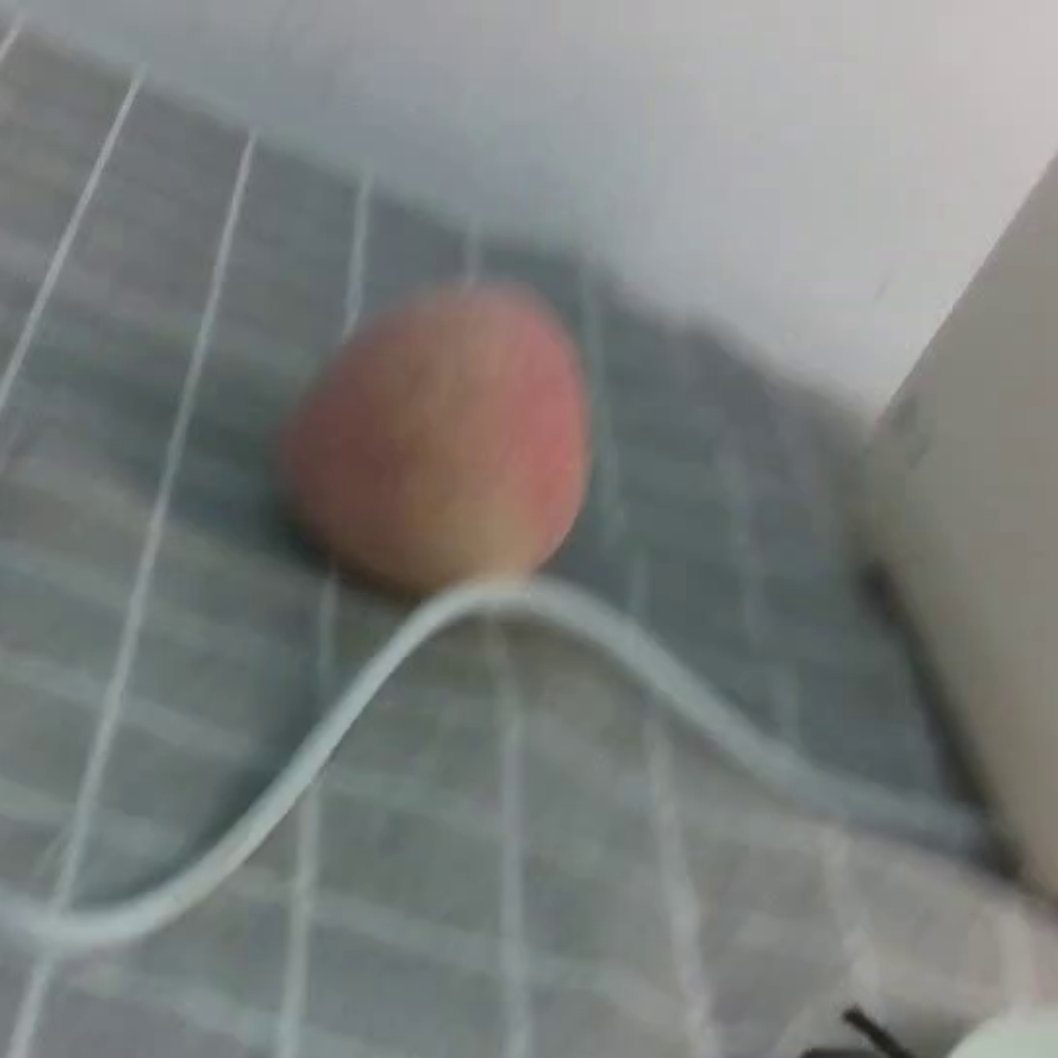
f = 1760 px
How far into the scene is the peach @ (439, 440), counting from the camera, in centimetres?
43.3 centimetres

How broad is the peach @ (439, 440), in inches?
3.2 inches

